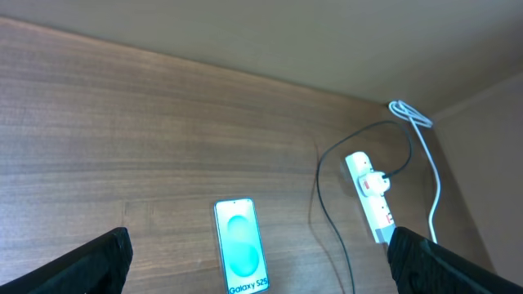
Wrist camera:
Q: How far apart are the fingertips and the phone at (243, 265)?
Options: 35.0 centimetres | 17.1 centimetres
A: 35.0 centimetres
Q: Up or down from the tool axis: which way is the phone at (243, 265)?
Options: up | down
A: down
